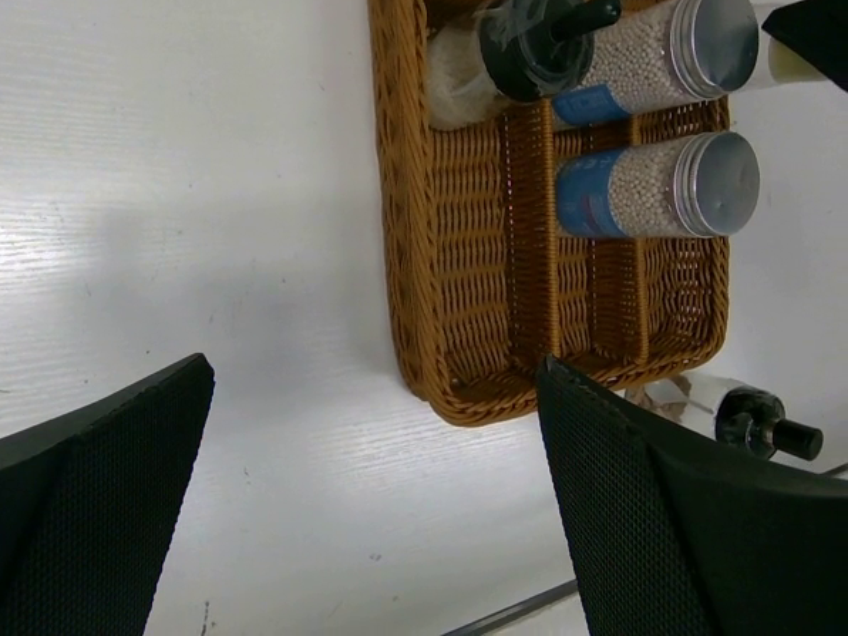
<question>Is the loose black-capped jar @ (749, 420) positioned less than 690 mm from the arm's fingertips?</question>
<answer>Yep.</answer>
